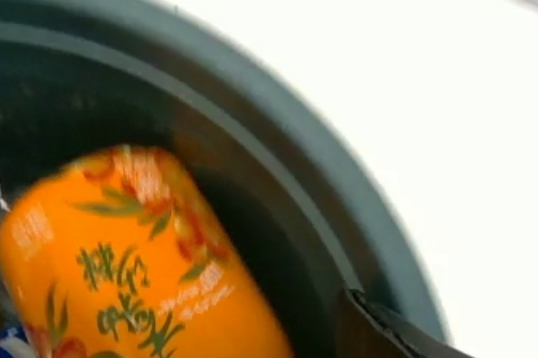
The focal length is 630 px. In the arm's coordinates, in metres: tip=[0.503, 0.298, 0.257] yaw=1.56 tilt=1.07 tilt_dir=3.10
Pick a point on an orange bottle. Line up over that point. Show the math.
Orange bottle: at (157, 338)
Spot straight below the gripper: (166, 301)
Error right in the picture ~ -0.002 m
Error up in the picture ~ -0.008 m
Picture right, in the arm's axes = (cos(yaw), sin(yaw)) = (cos(1.56), sin(1.56)) = (0.011, 1.000)
Picture up, in the arm's axes = (-sin(yaw), cos(yaw)) = (-1.000, 0.011)
Move = error right * picture right + error up * picture up = -0.002 * (0.011, 1.000) + (-0.008) * (-1.000, 0.011) = (0.008, -0.002) m
Goal = tip + move = (0.503, 0.298) + (0.008, -0.002) = (0.511, 0.296) m
Distance to move = sqrt(0.008**2 + (-0.002)**2) = 0.008 m
Lined up before moving (within 0.02 m)? 0.008 < 0.02, so yes
